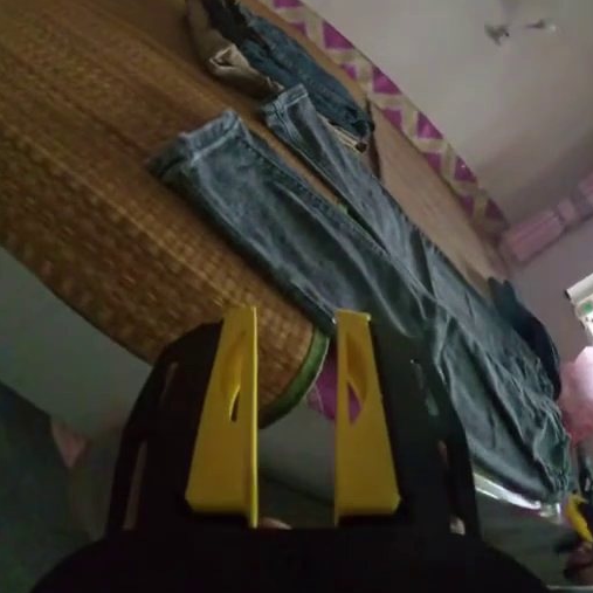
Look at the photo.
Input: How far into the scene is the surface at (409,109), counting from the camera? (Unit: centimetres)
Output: ~198.5 cm.
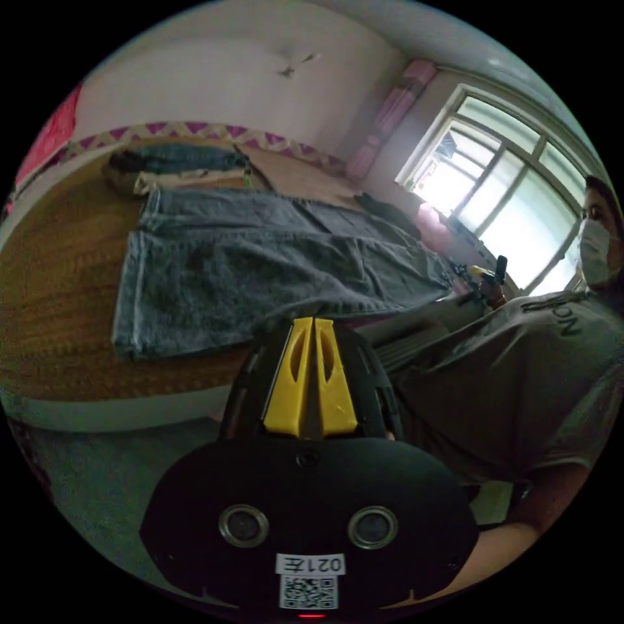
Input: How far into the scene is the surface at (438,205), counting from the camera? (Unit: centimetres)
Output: ~154.3 cm.
